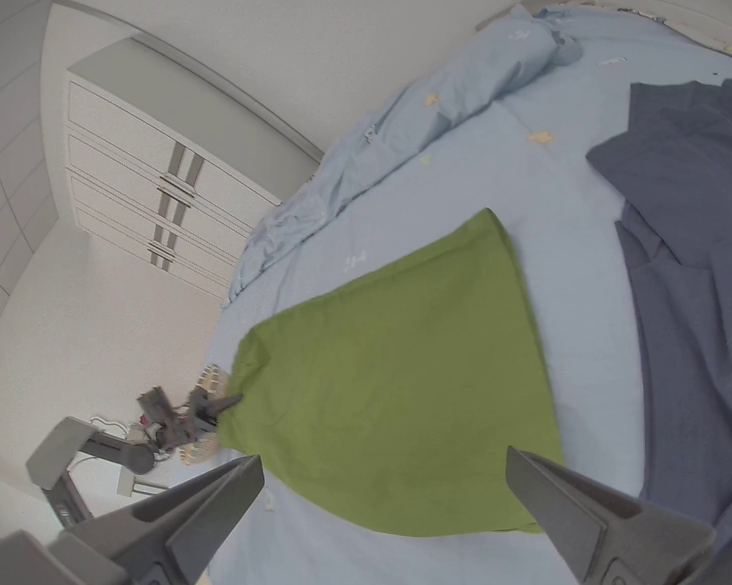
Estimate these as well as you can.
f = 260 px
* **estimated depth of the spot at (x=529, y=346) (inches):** 6.7
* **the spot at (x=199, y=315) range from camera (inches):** 98.6
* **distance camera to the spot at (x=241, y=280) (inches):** 43.2
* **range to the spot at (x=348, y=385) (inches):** 10.9
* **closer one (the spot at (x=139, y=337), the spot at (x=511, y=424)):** spot at (x=511, y=424)
